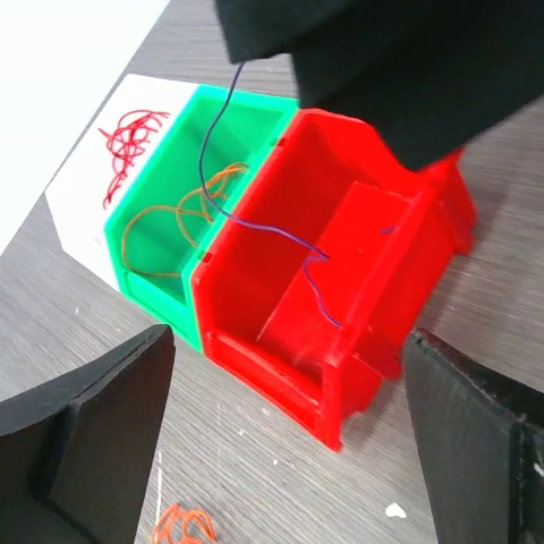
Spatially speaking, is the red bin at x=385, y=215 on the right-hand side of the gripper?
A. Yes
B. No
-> A. Yes
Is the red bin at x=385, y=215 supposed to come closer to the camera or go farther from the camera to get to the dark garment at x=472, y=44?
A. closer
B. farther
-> A. closer
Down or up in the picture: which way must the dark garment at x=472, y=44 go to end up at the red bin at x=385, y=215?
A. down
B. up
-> A. down
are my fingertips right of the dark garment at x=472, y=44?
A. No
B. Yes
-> A. No
